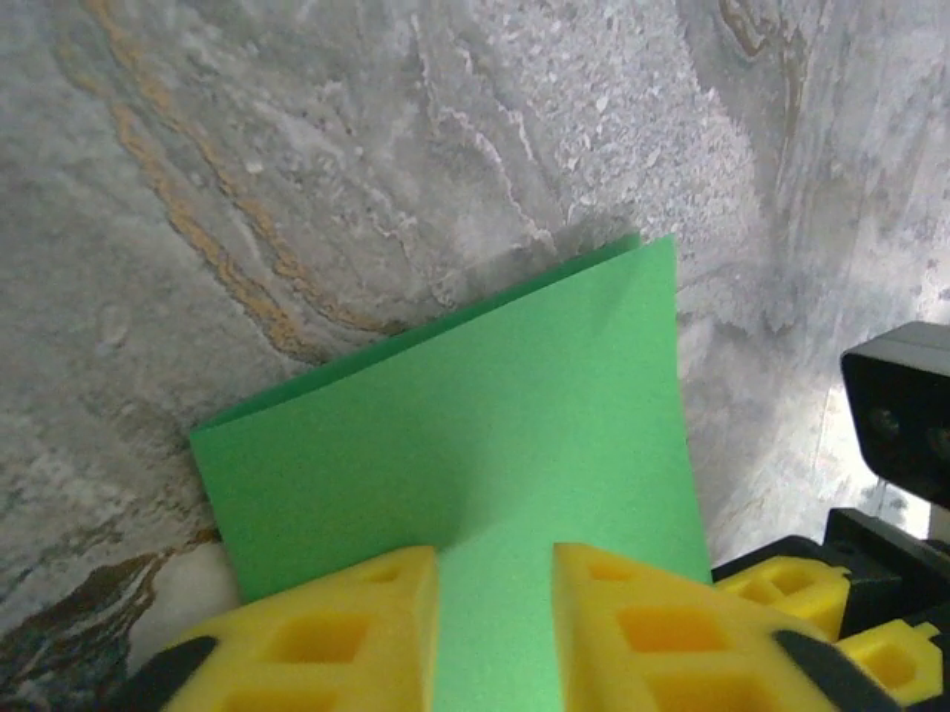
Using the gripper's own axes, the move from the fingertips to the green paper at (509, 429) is 0.1 inches right, 0.6 inches up and 0.7 inches forward.
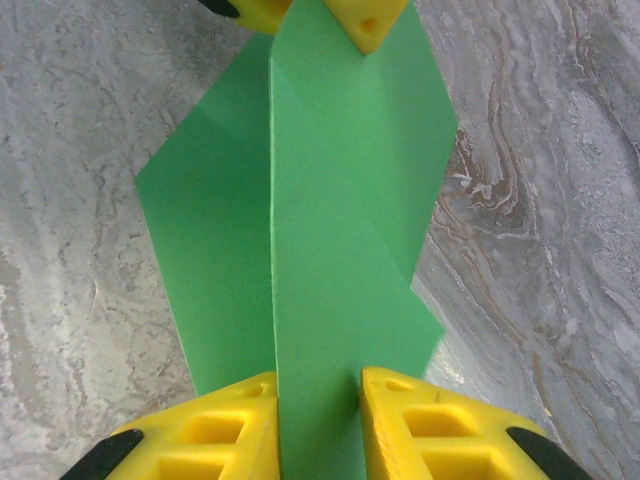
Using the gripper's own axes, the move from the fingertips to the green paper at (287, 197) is 0.3 inches left, 1.8 inches up and 0.3 inches forward.
